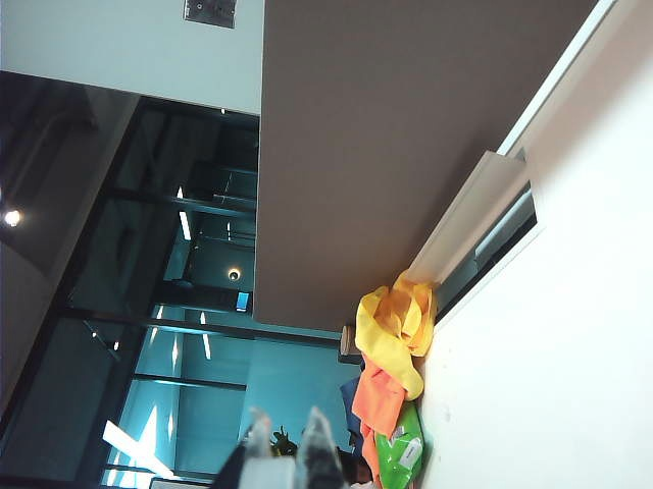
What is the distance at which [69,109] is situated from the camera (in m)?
3.582

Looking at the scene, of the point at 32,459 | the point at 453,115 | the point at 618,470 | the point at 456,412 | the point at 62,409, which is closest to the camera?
the point at 618,470

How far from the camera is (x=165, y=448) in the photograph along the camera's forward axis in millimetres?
4134

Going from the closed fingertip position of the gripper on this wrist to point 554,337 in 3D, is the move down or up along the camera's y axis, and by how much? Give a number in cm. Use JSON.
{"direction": "down", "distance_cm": 5.9}

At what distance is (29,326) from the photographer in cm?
291.4

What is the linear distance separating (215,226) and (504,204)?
16.343 ft

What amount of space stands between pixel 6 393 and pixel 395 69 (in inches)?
124.69

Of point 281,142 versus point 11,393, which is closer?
point 281,142

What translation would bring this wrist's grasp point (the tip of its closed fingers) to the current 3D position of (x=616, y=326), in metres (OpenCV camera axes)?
(0.246, 0.033, 0.294)

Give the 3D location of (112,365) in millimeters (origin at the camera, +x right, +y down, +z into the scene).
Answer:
(-2004, 1116, 4256)

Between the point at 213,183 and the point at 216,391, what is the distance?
2304mm

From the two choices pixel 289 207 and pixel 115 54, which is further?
pixel 115 54

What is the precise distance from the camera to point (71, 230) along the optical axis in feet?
11.227

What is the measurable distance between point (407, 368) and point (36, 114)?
346.6 cm

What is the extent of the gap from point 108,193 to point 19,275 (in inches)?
44.04

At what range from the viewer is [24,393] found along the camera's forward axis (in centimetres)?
283.0

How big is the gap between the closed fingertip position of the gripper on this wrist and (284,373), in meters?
3.314

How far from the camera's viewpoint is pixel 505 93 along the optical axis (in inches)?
21.07

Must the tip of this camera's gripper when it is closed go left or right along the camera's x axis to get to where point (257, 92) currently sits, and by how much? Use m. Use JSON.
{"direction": "left", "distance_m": 0.331}

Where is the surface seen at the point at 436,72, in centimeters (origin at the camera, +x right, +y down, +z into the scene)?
(11.5, -18.9, 51.6)

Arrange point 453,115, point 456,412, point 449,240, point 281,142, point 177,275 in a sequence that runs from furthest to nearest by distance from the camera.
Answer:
point 177,275, point 449,240, point 456,412, point 281,142, point 453,115

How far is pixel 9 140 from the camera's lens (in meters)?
3.007

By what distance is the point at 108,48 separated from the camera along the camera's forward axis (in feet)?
6.529

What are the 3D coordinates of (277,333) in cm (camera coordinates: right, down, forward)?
(-41.1, 67.3, 344.1)

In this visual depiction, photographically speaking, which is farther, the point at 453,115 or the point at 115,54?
the point at 115,54

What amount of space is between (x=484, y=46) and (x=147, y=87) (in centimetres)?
193.0

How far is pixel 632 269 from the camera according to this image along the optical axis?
0.381 m
